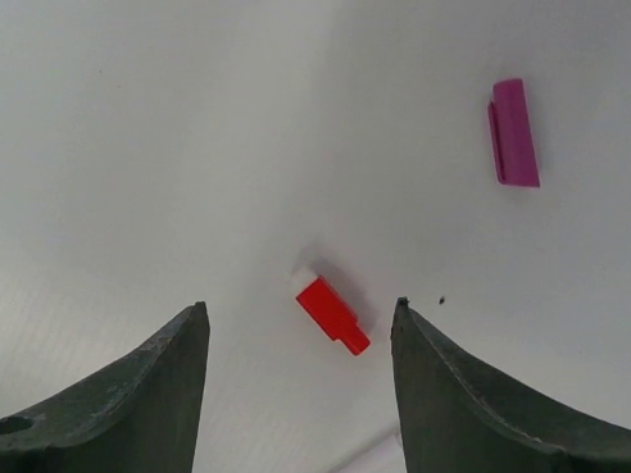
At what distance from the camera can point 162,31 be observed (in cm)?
22.8

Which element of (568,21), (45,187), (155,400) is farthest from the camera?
(45,187)

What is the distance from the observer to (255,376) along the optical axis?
231mm

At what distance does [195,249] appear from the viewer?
23.1 cm

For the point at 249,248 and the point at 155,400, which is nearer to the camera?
the point at 155,400

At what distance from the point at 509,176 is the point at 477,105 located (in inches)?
1.21

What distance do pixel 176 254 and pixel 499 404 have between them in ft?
0.566

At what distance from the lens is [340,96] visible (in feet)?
0.733

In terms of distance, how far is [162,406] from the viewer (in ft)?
0.320

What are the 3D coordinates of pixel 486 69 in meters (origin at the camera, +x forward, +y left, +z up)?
(0.219, -0.067, 0.065)

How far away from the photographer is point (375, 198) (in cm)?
22.4

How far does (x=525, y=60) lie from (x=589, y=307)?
100 mm

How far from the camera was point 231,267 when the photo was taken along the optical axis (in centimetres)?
23.0

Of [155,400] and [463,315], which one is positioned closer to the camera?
[155,400]

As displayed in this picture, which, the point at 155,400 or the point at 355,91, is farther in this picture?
the point at 355,91

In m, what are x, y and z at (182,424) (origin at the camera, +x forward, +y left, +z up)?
(0.114, 0.028, -0.040)

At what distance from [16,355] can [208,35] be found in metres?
0.162

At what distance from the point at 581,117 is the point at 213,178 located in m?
0.147

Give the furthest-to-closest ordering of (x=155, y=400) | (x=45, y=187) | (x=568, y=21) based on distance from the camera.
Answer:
(x=45, y=187), (x=568, y=21), (x=155, y=400)

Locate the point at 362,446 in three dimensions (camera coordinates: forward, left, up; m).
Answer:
(0.229, -0.019, -0.088)

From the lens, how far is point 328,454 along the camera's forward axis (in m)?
0.230

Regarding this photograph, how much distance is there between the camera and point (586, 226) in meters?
0.218

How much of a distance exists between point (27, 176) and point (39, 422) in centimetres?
19.1
